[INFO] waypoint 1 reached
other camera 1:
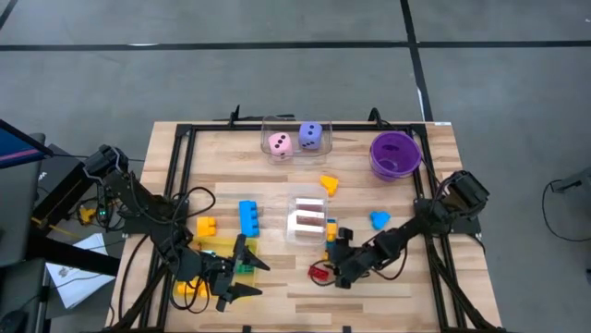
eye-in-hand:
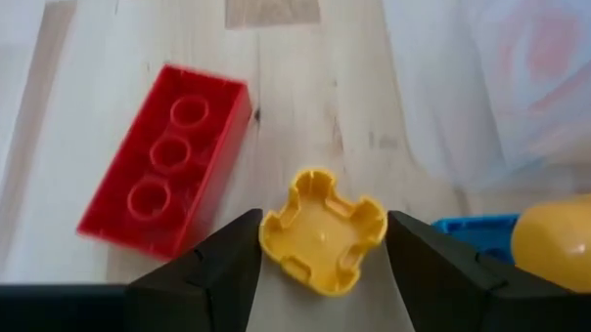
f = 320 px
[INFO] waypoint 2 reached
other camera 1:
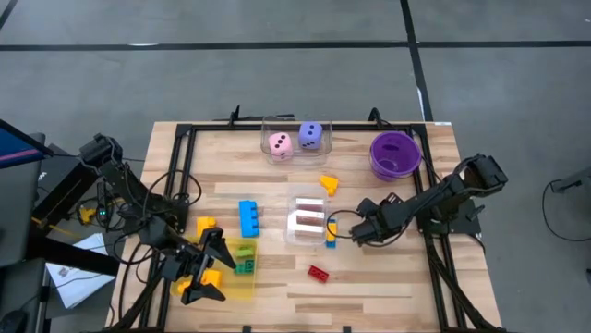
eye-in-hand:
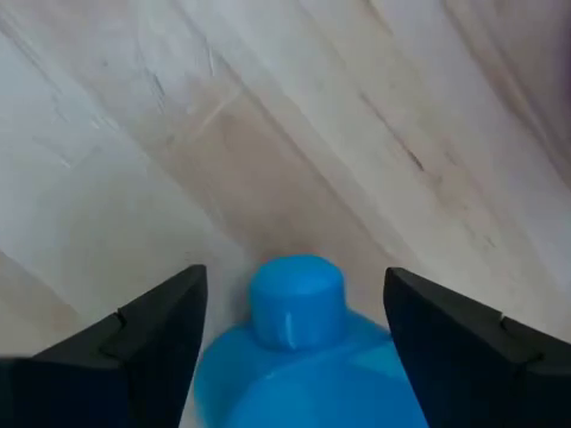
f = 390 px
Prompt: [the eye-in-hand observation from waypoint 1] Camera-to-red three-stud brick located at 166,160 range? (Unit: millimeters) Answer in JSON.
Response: {"estimate_mm": 106}

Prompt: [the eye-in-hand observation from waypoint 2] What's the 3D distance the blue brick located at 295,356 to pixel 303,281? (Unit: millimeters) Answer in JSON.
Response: {"estimate_mm": 19}

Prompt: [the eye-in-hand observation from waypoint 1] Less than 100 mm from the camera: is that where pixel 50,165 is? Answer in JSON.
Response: {"estimate": false}

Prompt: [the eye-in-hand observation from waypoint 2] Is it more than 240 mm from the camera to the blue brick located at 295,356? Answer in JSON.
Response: {"estimate": false}

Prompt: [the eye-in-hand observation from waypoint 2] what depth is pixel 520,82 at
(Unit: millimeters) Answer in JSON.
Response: {"estimate_mm": 159}

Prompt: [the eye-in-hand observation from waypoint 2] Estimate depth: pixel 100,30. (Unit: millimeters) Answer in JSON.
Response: {"estimate_mm": 100}

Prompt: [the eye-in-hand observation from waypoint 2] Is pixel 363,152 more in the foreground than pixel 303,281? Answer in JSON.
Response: {"estimate": false}

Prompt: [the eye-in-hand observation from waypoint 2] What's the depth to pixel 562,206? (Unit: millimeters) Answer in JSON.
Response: {"estimate_mm": 173}

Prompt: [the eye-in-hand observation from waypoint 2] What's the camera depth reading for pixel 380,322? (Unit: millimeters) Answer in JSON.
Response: {"estimate_mm": 142}

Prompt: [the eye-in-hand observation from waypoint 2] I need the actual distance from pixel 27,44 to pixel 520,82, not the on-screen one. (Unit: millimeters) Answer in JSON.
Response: {"estimate_mm": 171}

